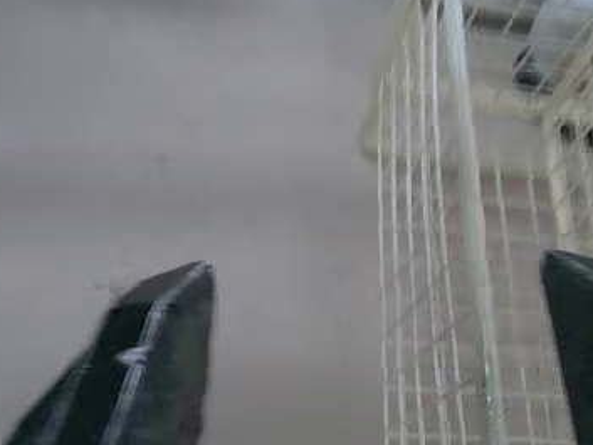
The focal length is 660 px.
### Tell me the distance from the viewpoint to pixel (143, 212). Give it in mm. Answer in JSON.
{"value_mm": 226}

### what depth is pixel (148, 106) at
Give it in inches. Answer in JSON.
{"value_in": 9.7}

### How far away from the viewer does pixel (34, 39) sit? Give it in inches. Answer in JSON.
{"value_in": 9.9}

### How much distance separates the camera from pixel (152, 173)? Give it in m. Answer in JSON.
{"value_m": 0.234}

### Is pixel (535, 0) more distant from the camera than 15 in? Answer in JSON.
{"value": false}

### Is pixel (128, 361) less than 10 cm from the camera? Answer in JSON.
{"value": true}

